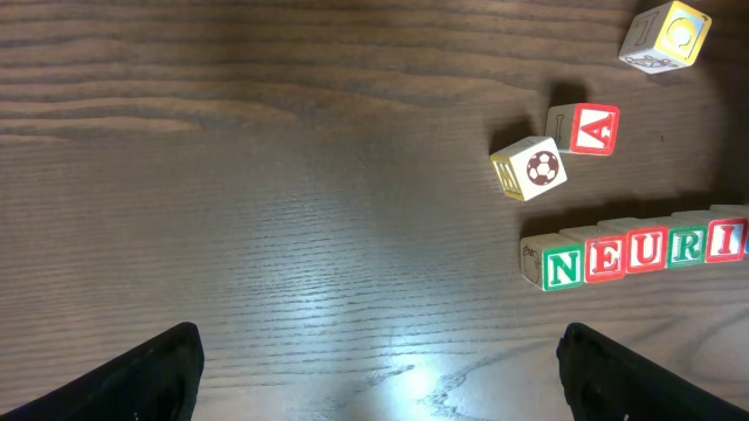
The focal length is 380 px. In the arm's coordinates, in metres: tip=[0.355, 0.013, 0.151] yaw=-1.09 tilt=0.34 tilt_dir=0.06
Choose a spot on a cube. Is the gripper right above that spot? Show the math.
Cube: pixel (667, 34)
Going straight down, the gripper lands at: (340, 227)
Offset right in the picture ≈ 0.194 m
Offset up in the picture ≈ 0.122 m
Picture right, in the arm's axes = (cos(yaw), sin(yaw)) = (cos(-1.09), sin(-1.09)) = (0.462, -0.887)
Picture up, in the arm's axes = (-sin(yaw), cos(yaw)) = (0.887, 0.462)
Move = offset right * picture right + offset up * picture up = 0.194 * (0.462, -0.887) + 0.122 * (0.887, 0.462) = (0.198, -0.116) m
Target = tip + move = (0.355, 0.013) + (0.198, -0.116) = (0.553, -0.103) m
Length of the move = sqrt(0.198^2 + (-0.116)^2) = 0.229 m
Lined up (within 0.02 m)? 0.229 >= 0.02, so no
